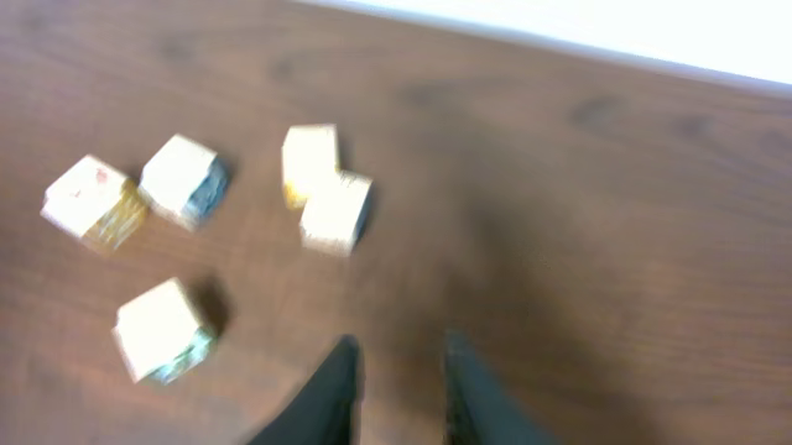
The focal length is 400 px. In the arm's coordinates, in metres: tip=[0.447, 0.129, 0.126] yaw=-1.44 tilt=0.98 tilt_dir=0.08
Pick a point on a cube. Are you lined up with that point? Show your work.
Cube: pixel (94, 205)
Where the gripper would land, going straight down: (371, 421)
Gap right in the picture ≈ -0.156 m
Gap up in the picture ≈ 0.098 m
Picture right, in the arm's axes = (cos(yaw), sin(yaw)) = (cos(-1.44), sin(-1.44)) = (0.130, -0.991)
Picture up, in the arm's axes = (-sin(yaw), cos(yaw)) = (0.991, 0.130)
Move = gap right × picture right + gap up × picture up = -0.156 × (0.130, -0.991) + 0.098 × (0.991, 0.130) = (0.077, 0.167) m
New position = tip + move = (0.447, 0.129) + (0.077, 0.167) = (0.524, 0.296) m
Length of the move = √(0.077² + 0.167²) = 0.184 m
Lined up (within 0.02 m)? 0.184 ≥ 0.02, so no
